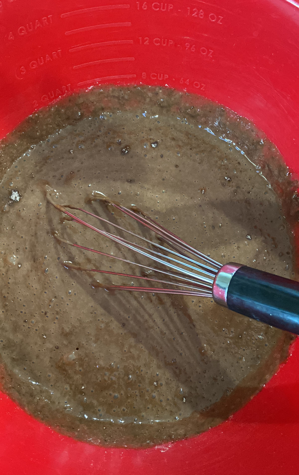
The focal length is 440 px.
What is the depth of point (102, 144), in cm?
36.1
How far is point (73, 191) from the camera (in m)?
0.349
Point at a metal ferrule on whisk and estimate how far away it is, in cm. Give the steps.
Pixel: (224, 282)
Edge pixels: (216, 302), (231, 262)
Apparent size = sqrt((231 - 216)^2 + (302 - 262)^2) = 43 px
Actual size ≈ 2.4 cm
Depth = focal length * actual size / apparent size = 440 * 2.4 / 43 = 24.6 cm
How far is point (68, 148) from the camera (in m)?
0.358
